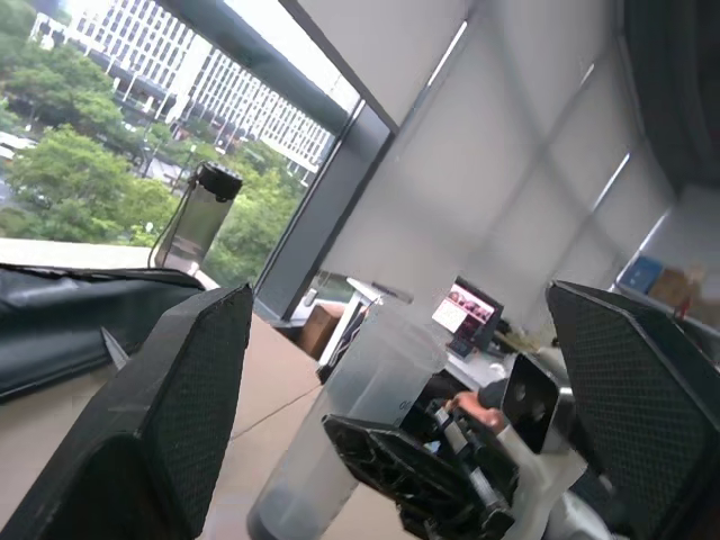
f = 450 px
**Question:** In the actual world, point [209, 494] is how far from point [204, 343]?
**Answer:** 2.6 cm

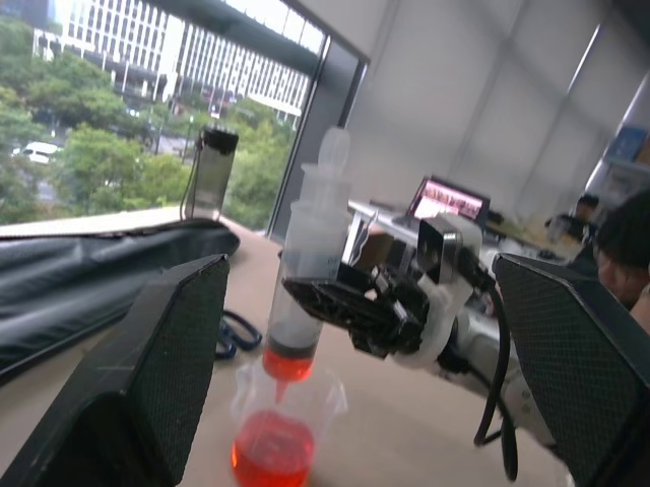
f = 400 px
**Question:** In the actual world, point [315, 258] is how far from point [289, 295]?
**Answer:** 3.4 cm

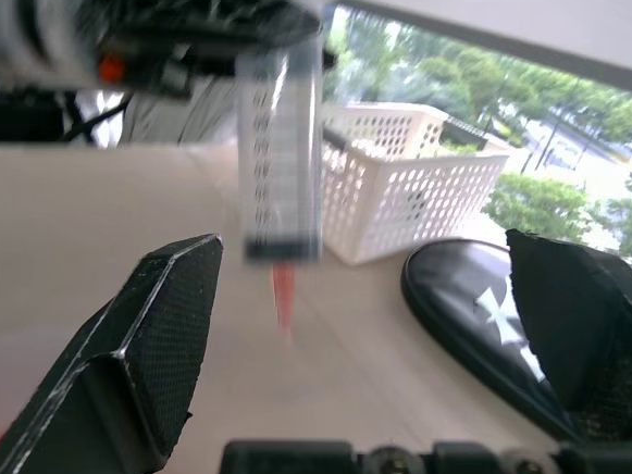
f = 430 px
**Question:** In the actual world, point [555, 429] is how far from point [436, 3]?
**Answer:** 57.7 cm

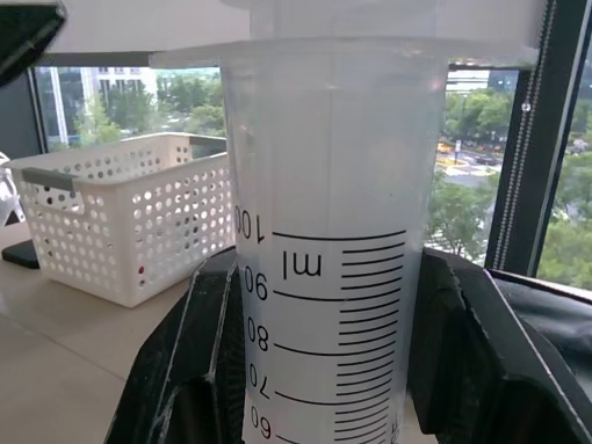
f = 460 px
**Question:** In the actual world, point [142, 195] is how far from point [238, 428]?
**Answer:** 31.7 cm

